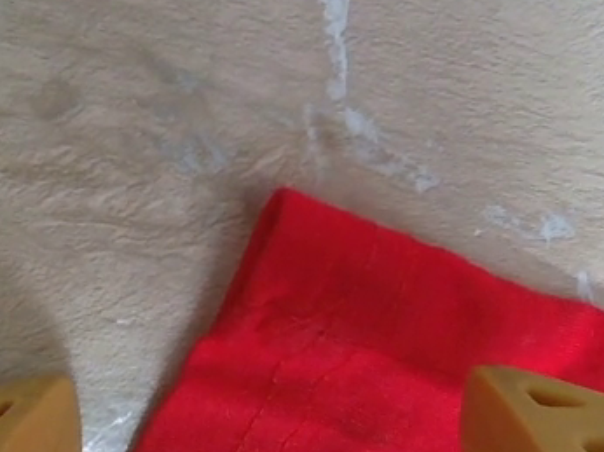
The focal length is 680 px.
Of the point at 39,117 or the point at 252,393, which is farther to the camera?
the point at 252,393

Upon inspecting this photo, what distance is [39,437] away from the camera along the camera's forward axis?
0.266 feet

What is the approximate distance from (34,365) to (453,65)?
0.07 m

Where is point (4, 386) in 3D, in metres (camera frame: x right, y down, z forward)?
(-0.038, 0.020, 0.087)

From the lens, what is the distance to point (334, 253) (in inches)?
3.77

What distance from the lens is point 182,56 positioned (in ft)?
0.27

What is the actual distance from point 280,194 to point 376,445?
0.04m

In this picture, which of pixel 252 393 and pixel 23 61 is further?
pixel 252 393

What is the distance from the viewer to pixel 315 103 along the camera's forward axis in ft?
0.29

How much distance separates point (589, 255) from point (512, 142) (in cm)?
2.5

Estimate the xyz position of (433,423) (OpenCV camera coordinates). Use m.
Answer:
(0.020, 0.030, 0.111)

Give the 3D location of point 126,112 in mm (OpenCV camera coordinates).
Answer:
(-22, -14, 83)

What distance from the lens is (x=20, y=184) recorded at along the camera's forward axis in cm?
8.3

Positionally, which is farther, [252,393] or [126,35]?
[252,393]

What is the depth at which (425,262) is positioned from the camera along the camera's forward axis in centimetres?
10.0

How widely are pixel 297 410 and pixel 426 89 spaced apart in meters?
0.05

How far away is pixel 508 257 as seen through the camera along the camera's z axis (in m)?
0.11

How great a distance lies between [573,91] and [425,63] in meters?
0.02

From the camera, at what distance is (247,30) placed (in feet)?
0.27

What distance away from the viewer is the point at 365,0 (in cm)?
8.6
